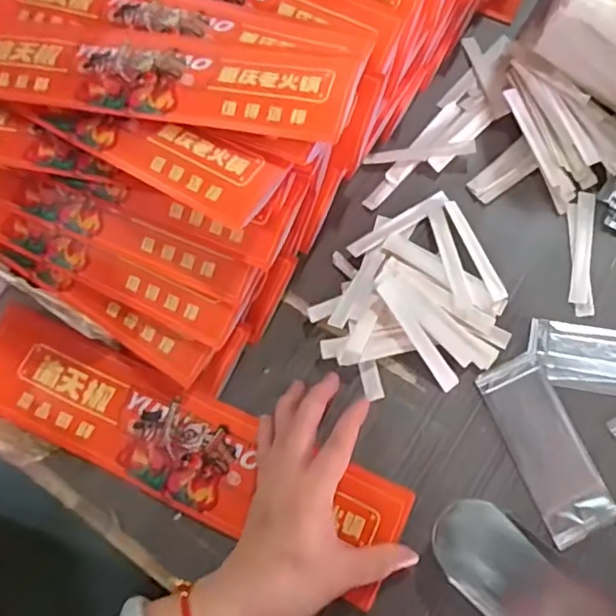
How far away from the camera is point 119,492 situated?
1.483ft

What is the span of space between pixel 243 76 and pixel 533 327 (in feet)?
0.908

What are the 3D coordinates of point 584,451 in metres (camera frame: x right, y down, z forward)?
(0.196, 0.099, 0.392)

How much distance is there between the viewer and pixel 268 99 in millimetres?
403

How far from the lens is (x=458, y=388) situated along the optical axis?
0.420 metres

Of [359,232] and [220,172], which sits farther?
[359,232]

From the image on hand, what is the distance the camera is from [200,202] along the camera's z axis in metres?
0.413

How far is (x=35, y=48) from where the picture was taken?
47.1cm

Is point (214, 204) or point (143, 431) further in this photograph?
point (143, 431)

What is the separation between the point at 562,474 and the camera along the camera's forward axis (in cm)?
39.3

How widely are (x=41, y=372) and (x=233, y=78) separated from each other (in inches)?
10.34

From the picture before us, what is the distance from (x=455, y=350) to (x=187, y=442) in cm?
20.4

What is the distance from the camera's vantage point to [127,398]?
1.528ft

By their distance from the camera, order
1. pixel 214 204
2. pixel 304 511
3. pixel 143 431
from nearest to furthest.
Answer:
pixel 304 511
pixel 214 204
pixel 143 431

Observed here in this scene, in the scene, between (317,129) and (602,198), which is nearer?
(317,129)

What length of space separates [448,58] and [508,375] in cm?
27.7

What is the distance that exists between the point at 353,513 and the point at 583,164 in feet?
1.021

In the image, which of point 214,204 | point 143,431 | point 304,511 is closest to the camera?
point 304,511

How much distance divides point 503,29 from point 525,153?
124mm

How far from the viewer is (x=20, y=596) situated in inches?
40.95

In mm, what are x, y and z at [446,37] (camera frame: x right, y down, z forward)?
(119, -230, 467)

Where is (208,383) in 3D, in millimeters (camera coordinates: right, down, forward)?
(-67, 52, 447)

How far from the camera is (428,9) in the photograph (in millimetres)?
409
